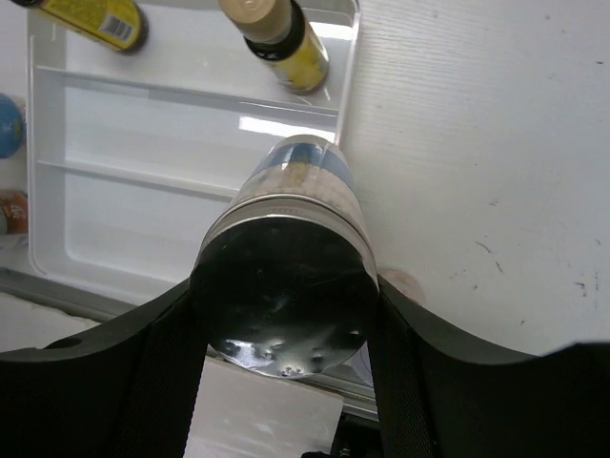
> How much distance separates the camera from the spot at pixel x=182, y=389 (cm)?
11.0
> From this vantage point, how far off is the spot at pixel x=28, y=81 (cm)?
31.2
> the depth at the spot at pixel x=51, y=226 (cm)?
36.1
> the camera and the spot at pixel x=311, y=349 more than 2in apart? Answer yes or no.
Yes
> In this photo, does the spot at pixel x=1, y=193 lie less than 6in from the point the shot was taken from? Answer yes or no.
No
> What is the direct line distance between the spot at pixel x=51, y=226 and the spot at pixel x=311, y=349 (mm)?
352
